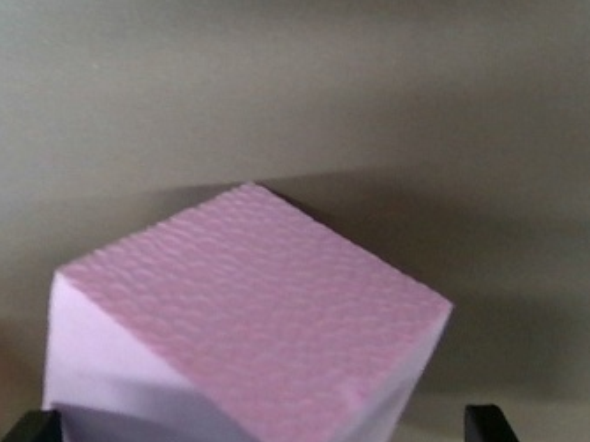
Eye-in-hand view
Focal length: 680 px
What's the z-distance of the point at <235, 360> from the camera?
Approximately 13 centimetres.
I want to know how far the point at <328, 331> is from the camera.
Approximately 14 centimetres.
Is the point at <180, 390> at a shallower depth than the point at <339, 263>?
Yes.
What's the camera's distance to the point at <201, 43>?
Approximately 16 centimetres.
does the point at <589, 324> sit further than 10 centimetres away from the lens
Yes.
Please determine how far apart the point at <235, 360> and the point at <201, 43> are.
Approximately 8 centimetres.
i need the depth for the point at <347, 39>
Approximately 15 centimetres.
